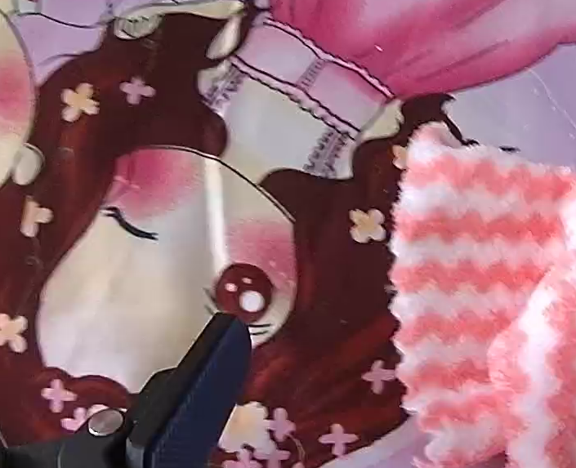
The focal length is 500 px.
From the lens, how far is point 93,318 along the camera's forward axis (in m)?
0.148

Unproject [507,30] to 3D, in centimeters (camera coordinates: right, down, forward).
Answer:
(10.2, -9.8, 21.0)

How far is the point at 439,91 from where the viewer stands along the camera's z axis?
0.192 meters

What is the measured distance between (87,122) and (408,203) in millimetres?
114

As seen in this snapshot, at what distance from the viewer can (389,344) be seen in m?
0.159

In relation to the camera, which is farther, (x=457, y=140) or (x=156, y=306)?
(x=457, y=140)

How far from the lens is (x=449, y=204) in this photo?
162mm

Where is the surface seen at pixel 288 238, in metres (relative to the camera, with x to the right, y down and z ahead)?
(0.000, 0.001, 0.165)

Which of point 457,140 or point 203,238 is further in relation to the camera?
point 457,140

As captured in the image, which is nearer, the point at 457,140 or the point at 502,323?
the point at 502,323

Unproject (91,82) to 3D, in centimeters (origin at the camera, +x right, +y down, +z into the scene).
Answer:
(-7.2, -5.0, 16.4)

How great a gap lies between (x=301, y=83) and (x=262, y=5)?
0.040m

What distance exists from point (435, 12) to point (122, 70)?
0.454 ft

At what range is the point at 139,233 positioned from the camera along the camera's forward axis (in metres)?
0.157

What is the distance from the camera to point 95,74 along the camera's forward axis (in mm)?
165

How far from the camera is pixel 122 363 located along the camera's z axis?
14.6 cm

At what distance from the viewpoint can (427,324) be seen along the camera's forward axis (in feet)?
0.515

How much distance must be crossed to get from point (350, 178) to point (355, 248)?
26mm

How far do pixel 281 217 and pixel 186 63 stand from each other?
6.7 centimetres

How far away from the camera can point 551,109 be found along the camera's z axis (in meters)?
0.200

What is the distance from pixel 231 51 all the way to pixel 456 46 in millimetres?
99
